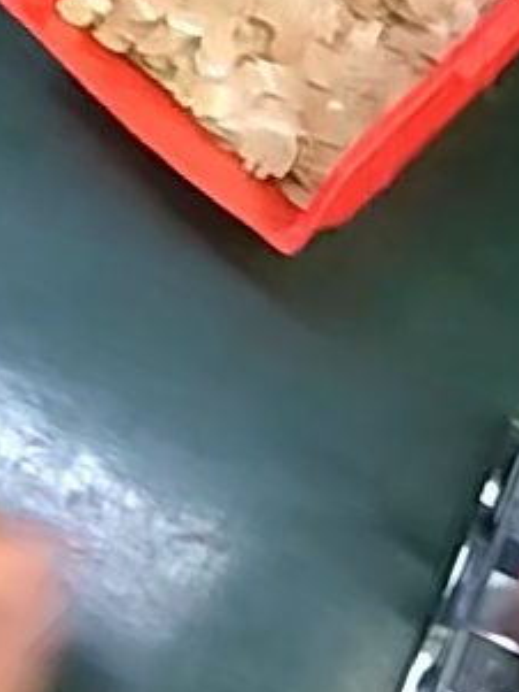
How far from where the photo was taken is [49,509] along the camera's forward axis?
1.190 feet

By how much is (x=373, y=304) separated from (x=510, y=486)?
0.243 ft

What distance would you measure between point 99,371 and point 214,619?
7.8cm

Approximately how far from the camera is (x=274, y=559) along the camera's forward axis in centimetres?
36.6

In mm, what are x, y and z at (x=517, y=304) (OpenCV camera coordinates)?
(78, -13, 405)

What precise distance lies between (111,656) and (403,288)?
5.40 inches

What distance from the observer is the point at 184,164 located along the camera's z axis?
1.224ft

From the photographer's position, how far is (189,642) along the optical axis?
35.8cm

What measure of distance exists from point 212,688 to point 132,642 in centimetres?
2.4

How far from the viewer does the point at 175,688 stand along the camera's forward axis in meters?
0.354

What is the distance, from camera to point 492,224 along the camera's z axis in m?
0.403

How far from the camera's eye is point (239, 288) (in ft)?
1.294

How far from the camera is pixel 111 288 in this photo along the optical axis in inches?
15.38

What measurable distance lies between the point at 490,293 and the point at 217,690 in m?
0.143

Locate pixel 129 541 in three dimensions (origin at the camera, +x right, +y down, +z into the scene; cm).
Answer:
(-3.6, 5.4, 36.3)

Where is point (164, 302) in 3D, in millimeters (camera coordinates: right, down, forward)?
(-29, -13, 391)

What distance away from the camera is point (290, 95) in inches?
15.46

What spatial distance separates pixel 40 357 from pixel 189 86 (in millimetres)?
93
